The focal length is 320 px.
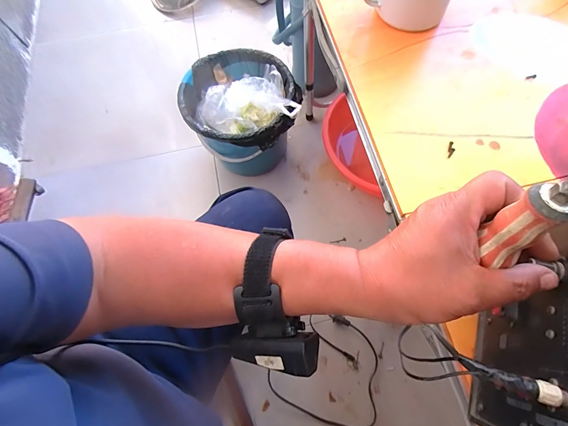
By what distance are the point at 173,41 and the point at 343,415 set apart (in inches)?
54.14

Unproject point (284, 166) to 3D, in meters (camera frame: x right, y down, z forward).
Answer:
(0.006, -0.145, 0.989)

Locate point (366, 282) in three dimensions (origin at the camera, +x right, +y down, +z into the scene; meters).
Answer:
(0.057, 0.048, 0.217)

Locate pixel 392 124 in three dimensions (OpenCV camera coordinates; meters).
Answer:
(0.133, -0.107, 0.378)

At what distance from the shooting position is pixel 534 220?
16.4 cm

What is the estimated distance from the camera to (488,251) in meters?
0.199

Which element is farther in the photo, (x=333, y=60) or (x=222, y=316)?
(x=333, y=60)

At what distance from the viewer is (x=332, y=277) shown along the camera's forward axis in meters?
0.225

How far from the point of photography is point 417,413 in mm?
681

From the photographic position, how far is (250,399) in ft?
2.485

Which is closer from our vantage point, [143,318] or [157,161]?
[143,318]

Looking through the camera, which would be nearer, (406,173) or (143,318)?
(143,318)

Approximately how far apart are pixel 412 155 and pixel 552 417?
26.4cm

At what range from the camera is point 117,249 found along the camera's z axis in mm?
247

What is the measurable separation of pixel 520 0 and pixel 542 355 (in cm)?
49.6

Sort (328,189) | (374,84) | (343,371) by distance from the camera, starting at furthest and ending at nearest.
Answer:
(328,189) → (343,371) → (374,84)

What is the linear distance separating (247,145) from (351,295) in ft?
2.073

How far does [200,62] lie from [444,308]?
84.4 cm

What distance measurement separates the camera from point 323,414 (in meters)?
0.724

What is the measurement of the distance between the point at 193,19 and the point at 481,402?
141.9 cm

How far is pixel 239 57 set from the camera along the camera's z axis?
836 mm

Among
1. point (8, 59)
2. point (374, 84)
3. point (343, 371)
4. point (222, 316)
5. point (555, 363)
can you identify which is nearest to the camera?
point (555, 363)

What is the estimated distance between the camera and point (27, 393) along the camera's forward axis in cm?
19.8
